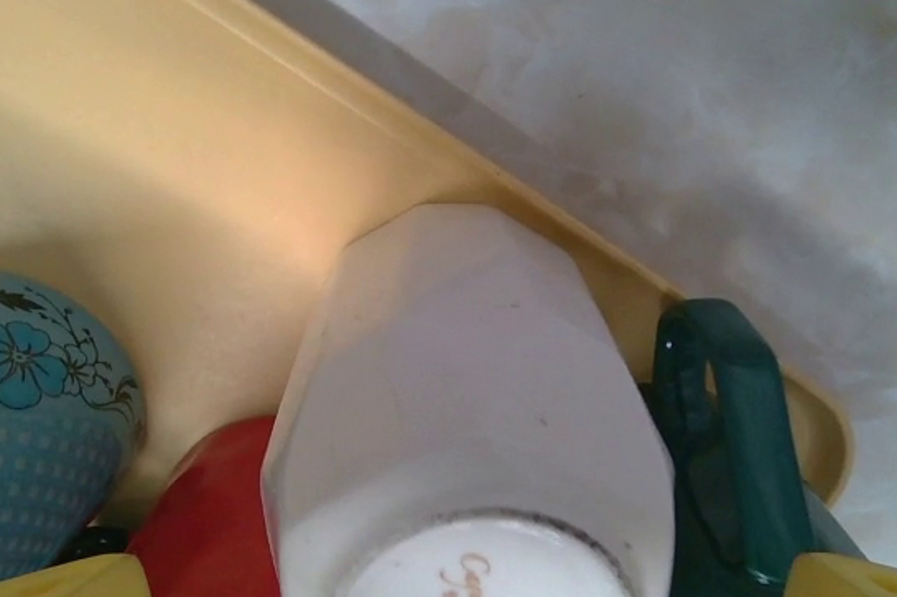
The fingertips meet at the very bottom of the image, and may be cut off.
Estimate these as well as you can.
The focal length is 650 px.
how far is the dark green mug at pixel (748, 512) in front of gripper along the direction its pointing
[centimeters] 3.5 centimeters
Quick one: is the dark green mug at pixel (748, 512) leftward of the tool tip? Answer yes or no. No
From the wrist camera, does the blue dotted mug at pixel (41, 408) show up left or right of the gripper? Left
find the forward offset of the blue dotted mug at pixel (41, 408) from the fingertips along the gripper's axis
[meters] 0.063 meters
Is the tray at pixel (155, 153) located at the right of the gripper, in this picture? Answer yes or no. No
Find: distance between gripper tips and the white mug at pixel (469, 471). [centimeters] 2.1 centimeters
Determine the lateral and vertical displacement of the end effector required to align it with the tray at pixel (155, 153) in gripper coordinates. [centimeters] Left by 8.2 centimeters / up by 4.3 centimeters
